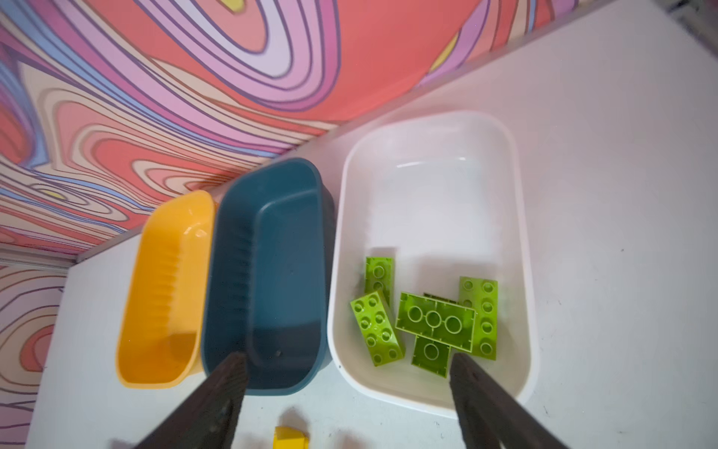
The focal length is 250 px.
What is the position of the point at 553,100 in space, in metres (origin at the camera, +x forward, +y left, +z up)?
(0.277, -0.231, 0.127)

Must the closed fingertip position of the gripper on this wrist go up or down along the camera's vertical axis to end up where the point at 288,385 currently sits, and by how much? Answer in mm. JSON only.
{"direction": "down", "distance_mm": 95}

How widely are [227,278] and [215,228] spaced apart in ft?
0.214

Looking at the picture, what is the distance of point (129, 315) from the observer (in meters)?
0.370

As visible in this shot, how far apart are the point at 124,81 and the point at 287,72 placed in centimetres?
20.0

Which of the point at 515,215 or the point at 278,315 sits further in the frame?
the point at 278,315

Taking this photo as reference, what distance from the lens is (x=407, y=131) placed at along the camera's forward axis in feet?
0.902

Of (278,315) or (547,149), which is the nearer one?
(547,149)

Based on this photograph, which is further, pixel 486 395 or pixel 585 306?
pixel 585 306

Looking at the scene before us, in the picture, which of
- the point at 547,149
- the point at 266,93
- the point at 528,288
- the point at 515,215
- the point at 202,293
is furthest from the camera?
the point at 202,293

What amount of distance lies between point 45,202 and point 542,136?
80.4 cm

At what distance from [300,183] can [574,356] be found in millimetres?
334

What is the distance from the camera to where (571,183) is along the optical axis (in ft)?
0.813

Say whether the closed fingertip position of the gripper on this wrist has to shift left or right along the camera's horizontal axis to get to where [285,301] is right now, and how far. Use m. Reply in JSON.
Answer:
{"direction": "left", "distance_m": 0.077}

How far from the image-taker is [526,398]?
0.167m

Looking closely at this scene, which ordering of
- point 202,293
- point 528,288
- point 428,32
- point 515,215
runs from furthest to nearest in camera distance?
point 202,293 → point 428,32 → point 515,215 → point 528,288

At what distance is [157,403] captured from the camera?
15.00 inches

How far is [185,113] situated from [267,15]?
181 millimetres

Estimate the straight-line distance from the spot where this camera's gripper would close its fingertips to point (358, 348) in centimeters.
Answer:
17.2

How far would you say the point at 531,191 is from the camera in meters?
0.260

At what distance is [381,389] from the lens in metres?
0.208

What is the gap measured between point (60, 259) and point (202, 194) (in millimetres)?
580

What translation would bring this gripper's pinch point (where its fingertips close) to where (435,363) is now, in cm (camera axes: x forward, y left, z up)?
(13.5, -8.4, -6.9)

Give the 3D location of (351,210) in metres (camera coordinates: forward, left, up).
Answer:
(0.281, -0.007, 0.013)

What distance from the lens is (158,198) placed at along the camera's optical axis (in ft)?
1.679

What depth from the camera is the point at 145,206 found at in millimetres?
524

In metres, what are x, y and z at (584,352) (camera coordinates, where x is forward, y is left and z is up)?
(0.210, -0.201, -0.100)
